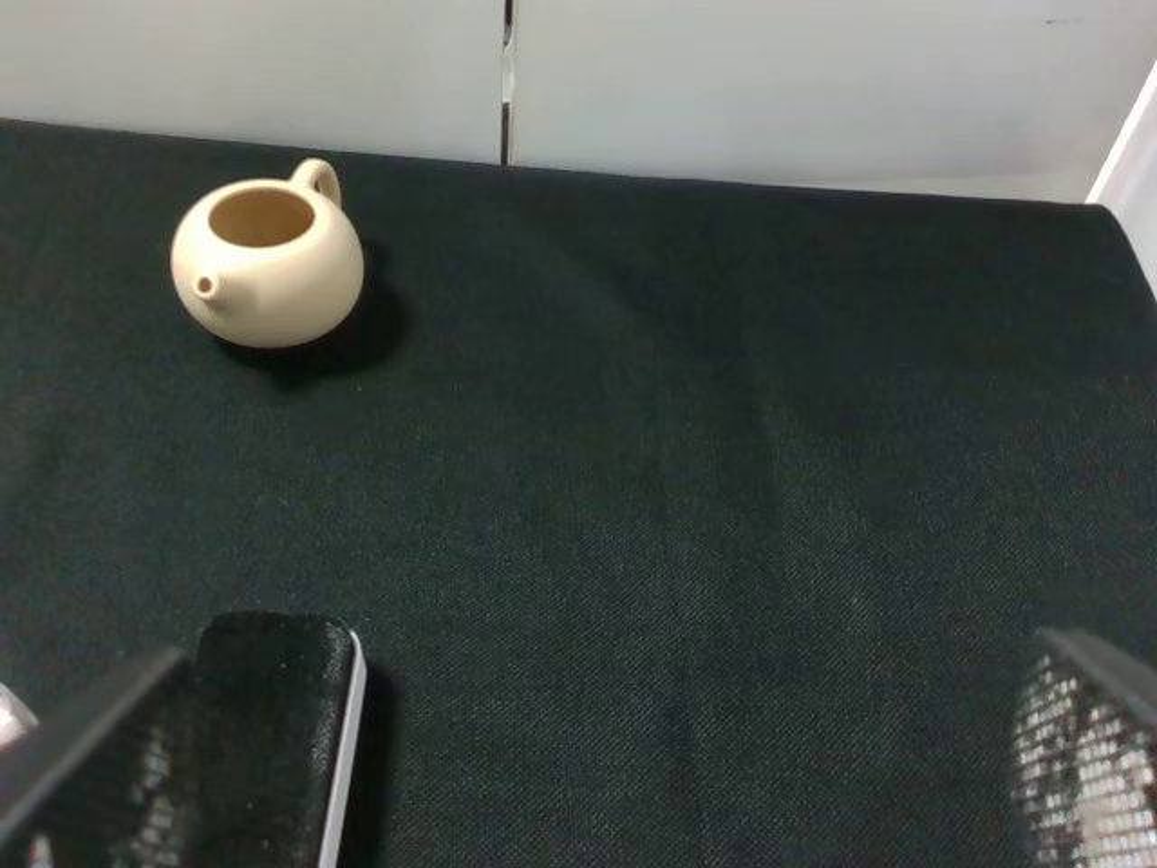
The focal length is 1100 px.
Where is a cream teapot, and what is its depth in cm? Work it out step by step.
Location: (268, 264)
Opposite edges: (177, 293), (356, 236)
Size in the image = √((356 − 177)² + (293 − 236)²) = 188 px
Real size ≈ 8.4 cm
Depth = focal length × real size / size in the image = 1100 × 8.4 / 188 = 49.1 cm
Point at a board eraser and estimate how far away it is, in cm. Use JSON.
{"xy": [261, 731], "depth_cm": 36.5}
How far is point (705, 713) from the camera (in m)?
0.418
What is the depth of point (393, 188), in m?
0.618
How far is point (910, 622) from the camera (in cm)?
45.4
